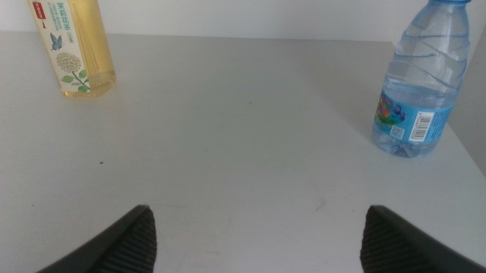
**Estimate the camera's range to the bottle seen at (422,82). Round it.**
30 centimetres

**Report the horizontal and vertical correction that brings the gripper in line with the bottle seen at (422,82). Round it.**
15 centimetres to the right and 1 centimetre up

